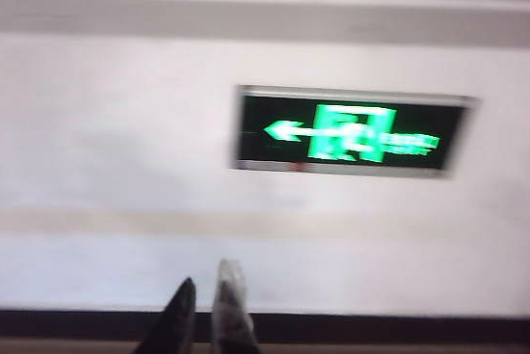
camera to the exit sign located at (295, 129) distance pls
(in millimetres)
Roughly 729 millimeters from the viewpoint.
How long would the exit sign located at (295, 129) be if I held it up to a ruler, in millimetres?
Roughly 367 millimeters at its longest.
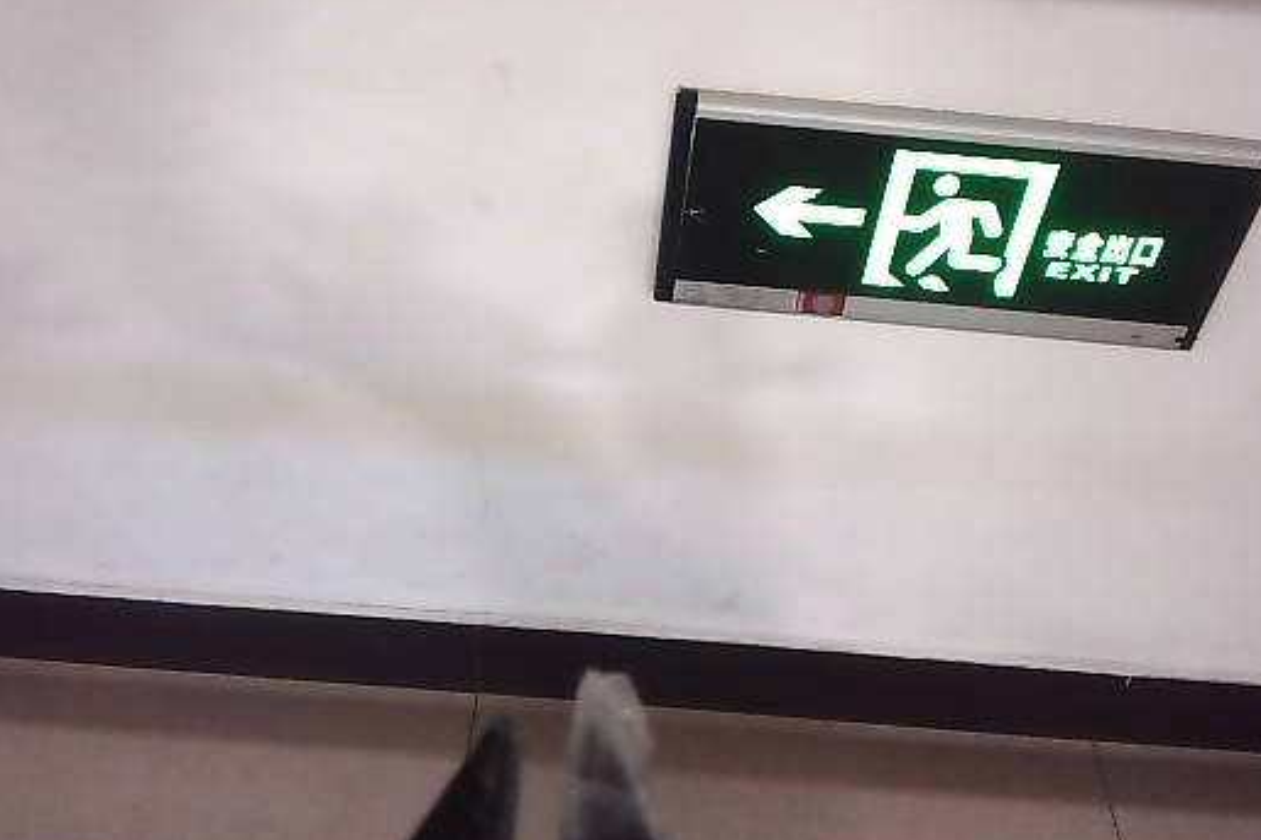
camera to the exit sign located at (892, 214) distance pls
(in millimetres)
Roughly 726 millimeters from the viewpoint.
